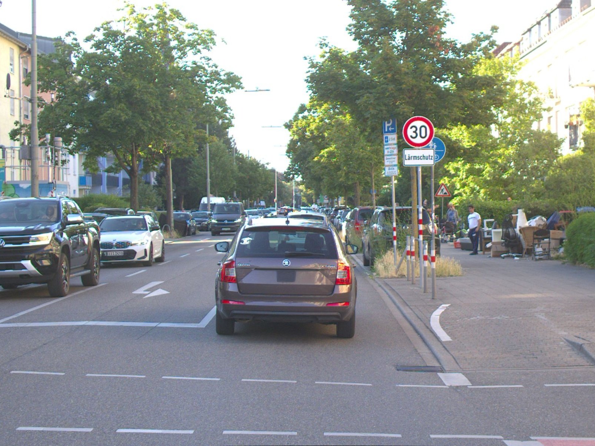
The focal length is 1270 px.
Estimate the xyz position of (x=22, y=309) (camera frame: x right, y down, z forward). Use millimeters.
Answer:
(-4225, 1322, 19628)

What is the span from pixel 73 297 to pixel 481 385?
11.3m

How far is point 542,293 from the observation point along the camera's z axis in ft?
72.6

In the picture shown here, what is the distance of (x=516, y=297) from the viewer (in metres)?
21.6

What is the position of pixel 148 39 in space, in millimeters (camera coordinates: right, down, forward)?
(-6277, -7653, 53687)

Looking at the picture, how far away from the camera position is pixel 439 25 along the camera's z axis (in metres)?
28.4

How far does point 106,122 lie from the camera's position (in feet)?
176

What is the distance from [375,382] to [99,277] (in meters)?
14.5

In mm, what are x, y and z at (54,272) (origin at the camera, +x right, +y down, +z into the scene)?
(-4224, 851, 22198)

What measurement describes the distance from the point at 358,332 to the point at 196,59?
41625 millimetres

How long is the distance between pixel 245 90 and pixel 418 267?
33.4 metres

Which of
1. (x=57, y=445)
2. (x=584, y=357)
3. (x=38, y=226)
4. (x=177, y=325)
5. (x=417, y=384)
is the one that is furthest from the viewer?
(x=38, y=226)

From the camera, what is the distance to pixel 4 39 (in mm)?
78023

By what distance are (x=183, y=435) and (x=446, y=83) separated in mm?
21408

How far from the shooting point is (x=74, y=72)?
182 ft

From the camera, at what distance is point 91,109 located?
53846mm

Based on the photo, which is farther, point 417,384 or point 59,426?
point 417,384

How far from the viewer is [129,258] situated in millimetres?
34851

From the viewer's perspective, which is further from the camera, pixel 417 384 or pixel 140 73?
pixel 140 73

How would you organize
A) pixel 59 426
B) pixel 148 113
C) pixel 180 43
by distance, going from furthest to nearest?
pixel 180 43
pixel 148 113
pixel 59 426

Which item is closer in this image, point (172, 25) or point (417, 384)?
point (417, 384)

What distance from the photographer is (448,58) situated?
92.2 feet

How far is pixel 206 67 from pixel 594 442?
50052mm
